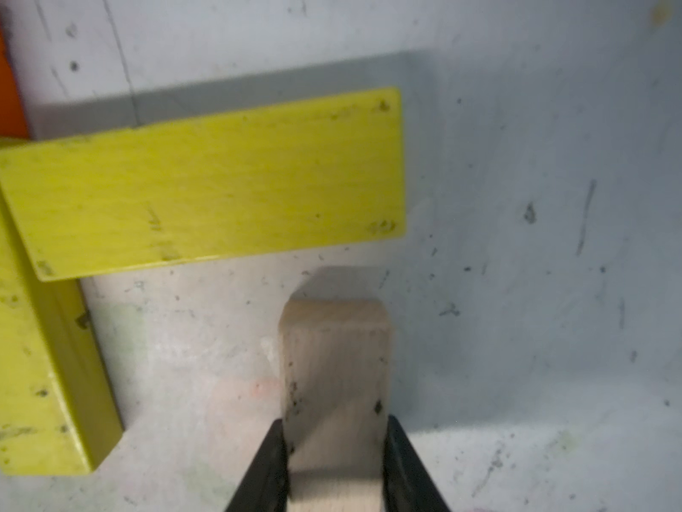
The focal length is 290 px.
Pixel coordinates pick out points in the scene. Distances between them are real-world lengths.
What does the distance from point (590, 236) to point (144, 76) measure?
0.12 meters

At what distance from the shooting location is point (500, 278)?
85mm

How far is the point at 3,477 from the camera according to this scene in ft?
0.33

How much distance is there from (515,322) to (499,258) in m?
0.02

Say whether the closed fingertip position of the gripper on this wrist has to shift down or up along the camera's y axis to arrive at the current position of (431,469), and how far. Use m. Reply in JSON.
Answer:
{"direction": "down", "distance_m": 0.017}

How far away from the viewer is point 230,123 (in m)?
0.06

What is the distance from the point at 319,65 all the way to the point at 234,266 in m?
0.05

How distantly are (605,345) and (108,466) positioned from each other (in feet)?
0.57

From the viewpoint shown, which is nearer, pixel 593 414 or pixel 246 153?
pixel 246 153

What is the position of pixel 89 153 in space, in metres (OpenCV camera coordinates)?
(-0.055, -0.021, 0.061)

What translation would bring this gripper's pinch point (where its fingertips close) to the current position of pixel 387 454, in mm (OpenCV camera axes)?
(17, -2, -15)

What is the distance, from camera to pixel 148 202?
6.5 cm

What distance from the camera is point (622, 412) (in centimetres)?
9.7

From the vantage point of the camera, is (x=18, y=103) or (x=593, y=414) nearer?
(x=18, y=103)

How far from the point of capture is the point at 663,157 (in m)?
0.08

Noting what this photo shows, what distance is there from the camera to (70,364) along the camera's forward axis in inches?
3.01

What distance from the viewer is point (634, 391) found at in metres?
0.10

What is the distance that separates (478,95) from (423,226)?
1.25 inches

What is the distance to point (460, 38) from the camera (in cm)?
7.0

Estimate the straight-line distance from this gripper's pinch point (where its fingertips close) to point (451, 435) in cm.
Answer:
4.2

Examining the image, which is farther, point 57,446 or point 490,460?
point 490,460

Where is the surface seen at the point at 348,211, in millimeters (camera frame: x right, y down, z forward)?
(2, -9, 66)

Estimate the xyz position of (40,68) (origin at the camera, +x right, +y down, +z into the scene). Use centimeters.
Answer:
(-7.3, -4.2, 6.7)

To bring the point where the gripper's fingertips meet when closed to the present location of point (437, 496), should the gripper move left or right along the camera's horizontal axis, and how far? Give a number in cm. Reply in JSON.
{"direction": "right", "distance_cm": 2.5}

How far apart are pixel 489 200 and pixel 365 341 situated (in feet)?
0.16
